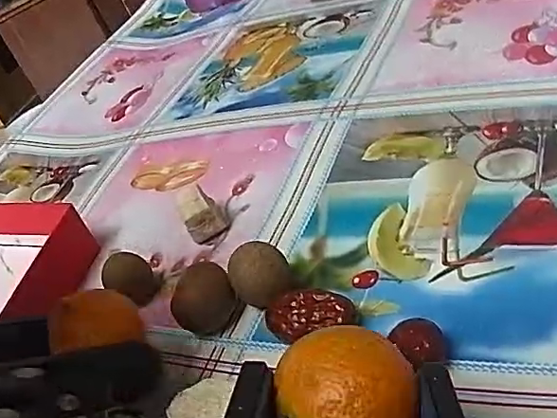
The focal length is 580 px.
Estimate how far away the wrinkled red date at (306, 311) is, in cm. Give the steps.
Physical size ~ 2.8 cm
Opposite edges: (266, 323), (348, 299)
Size in the image = sqrt((348 - 266)**2 + (323 - 299)**2) = 85 px
Distance = focal length * physical size / size in the image = 580 * 2.8 / 85 = 19.1 cm
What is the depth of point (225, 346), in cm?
20.5
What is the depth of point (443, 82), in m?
0.283
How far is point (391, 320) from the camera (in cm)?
18.9
